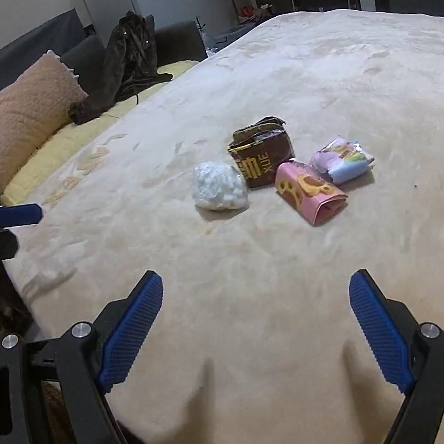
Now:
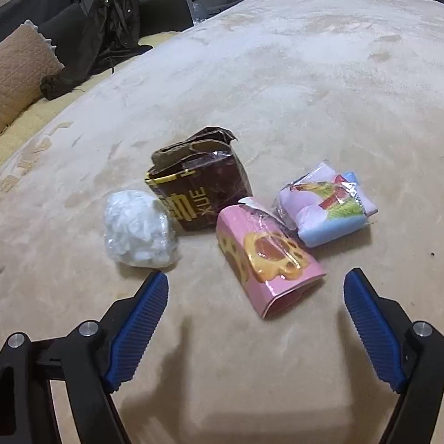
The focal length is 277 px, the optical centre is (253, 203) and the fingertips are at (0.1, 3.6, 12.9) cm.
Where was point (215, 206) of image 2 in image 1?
[274, 166]
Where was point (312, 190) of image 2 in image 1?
[333, 151]
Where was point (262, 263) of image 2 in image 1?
[310, 188]
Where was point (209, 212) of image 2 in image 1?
[269, 170]
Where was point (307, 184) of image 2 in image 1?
[329, 148]
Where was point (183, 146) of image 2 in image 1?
[253, 127]
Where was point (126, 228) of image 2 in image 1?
[217, 178]
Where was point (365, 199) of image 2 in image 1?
[366, 153]
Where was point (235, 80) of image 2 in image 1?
[266, 95]
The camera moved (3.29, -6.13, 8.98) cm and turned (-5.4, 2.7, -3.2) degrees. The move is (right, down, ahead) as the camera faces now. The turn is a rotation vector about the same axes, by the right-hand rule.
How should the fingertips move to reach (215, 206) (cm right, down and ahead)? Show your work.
Match in image 1: (274, 166)
Lens distortion: small
With the camera's turn undone = (274, 166) rotated by (5.4, -2.7, 3.2) degrees = (264, 140)
Shift in y = 140 - 206 = -66 px
Pixels from centre = 140 - 203 = -63 px
Depth = (focal length · move down - pixels from centre · move ahead) / shift = (277 · (-6.13) - (-63) · 8.98) / (-66) = (-1698.01 - (-565.74)) / (-66) = -1132.27 / (-66) = 17.2 cm
Right of the camera = (x - centre x) · depth / focal length = (215 - 253) · 17.2 / 277 = -2.4 cm
Down from the camera = (y - centre y) · depth / focal length = (206 - 203) · 17.2 / 277 = 0.2 cm
Offset = (right, down, depth) - fingertips = (-2.4, 0.2, 17.2) - (0.1, 3.6, 12.9) = (-2.5, -3.4, 4.3) cm
Between the fingers? no
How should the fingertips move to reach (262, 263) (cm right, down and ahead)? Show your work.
Match in image 1: (310, 188)
Lens distortion: small
With the camera's turn undone = (310, 188) rotated by (5.4, -2.7, 3.2) degrees = (298, 165)
Shift in y = 165 - 263 = -98 px
Pixels from centre = 165 - 203 = -38 px
Depth = (focal length · move down - pixels from centre · move ahead) / shift = (277 · (-6.13) - (-38) · 8.98) / (-98) = (-1698.01 - (-341.24)) / (-98) = -1356.77 / (-98) = 13.8 cm
Right of the camera = (x - centre x) · depth / focal length = (262 - 253) · 13.8 / 277 = 0.4 cm
Down from the camera = (y - centre y) · depth / focal length = (263 - 203) · 13.8 / 277 = 3.0 cm
Offset = (right, down, depth) - fingertips = (0.4, 3.0, 13.8) - (0.1, 3.6, 12.9) = (0.3, -0.6, 0.9) cm
Between the fingers? maybe
